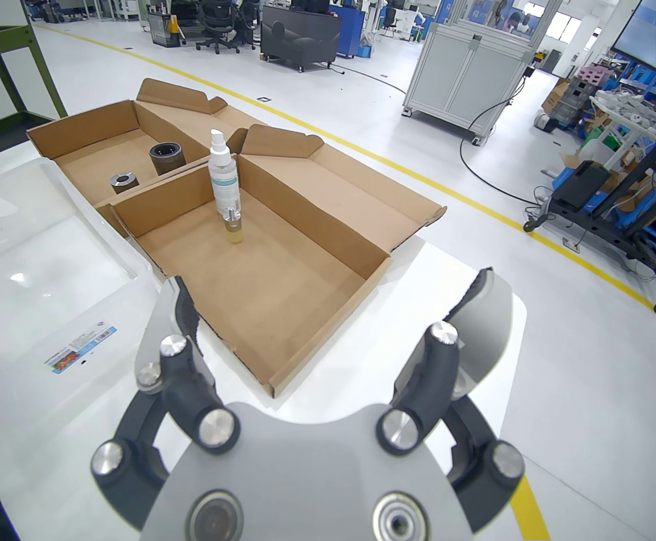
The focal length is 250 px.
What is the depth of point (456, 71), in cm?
223.4
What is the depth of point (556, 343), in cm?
106.6
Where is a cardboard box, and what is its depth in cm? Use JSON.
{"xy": [322, 222], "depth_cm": 38.2}
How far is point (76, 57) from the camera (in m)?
2.68
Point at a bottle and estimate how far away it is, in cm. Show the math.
Position in the image: (222, 164)
Opposite edges: (216, 129), (235, 243)
Span in pixels = √((235 - 216)² + (243 - 129)²) = 116 px
Physical span ≈ 16.2 cm
Depth = focal length × physical span / span in pixels = 250 × 16.2 / 116 = 34.9 cm
